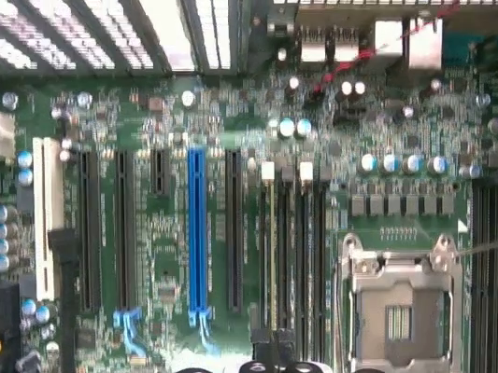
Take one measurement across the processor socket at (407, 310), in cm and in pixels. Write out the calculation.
True size ≈ 6.8 cm
Edge pixels: (350, 309), (462, 311)
Size in pixels = √((462 - 350)² + (311 - 309)²) = 112 px
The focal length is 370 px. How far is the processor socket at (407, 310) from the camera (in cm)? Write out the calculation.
Depth = focal length · true size / size in pixels = 370 · 6.8 / 112 = 22.5 cm
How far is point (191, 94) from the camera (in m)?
0.21
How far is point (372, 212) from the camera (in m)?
0.21
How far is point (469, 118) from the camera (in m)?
0.21
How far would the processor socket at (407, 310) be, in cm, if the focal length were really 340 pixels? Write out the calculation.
Depth = focal length · true size / size in pixels = 340 · 6.8 / 112 = 20.6 cm
